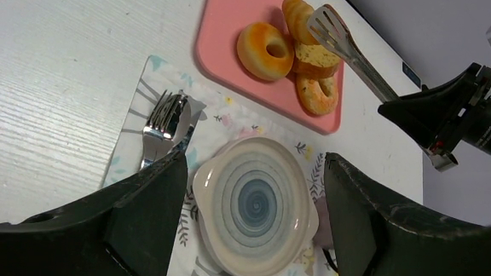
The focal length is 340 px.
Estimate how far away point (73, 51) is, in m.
0.34
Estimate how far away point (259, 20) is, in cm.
53.1
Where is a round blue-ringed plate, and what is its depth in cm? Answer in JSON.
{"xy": [209, 180], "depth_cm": 40.6}
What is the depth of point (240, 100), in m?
0.48
